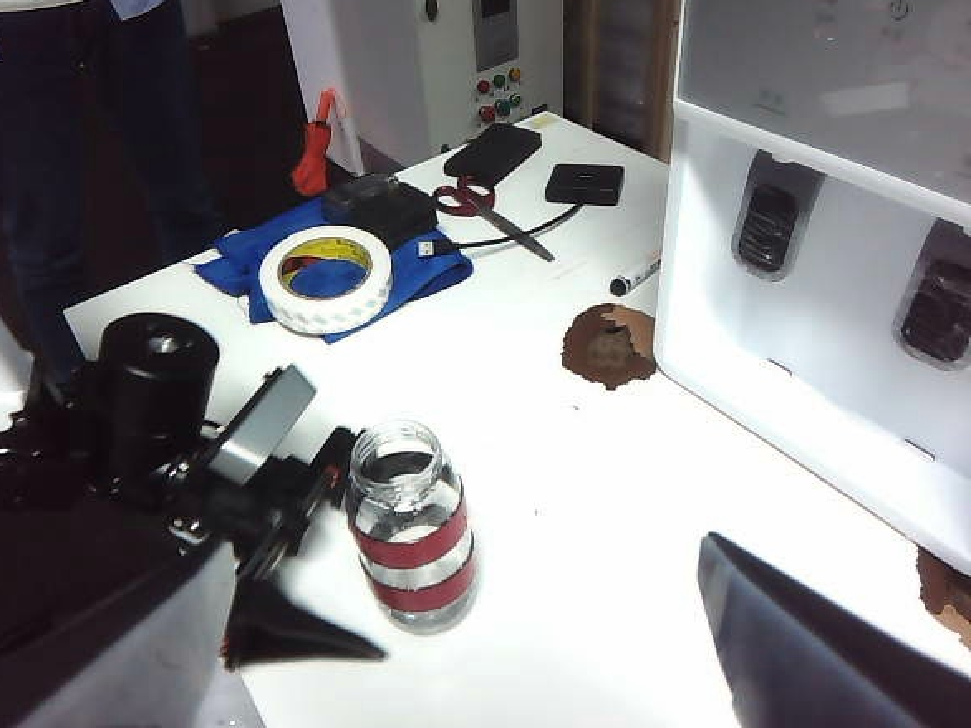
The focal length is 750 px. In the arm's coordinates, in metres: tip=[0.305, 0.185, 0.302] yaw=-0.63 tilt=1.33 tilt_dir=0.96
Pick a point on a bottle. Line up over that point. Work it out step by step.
Bottle: pixel (405, 506)
Where the gripper would land: below the image
Gap right in the image ≈ -0.032 m
Gap up in the image ≈ 0.168 m
Image right, in the arm's axes = (cos(yaw), sin(yaw)) = (cos(-0.63), sin(-0.63)) = (0.808, -0.589)
Image up, in the arm's axes = (-sin(yaw), cos(yaw)) = (0.589, 0.808)
Move = gap right × image right + gap up × image up = -0.032 × (0.808, -0.589) + 0.168 × (0.589, 0.808) = (0.073, 0.155) m
New position = tip + move = (0.305, 0.185) + (0.073, 0.155) = (0.378, 0.340) m
Length of the move = √(0.073² + 0.155²) = 0.171 m
Lined up already (within 0.02 m)? 0.171 ≥ 0.02, so no
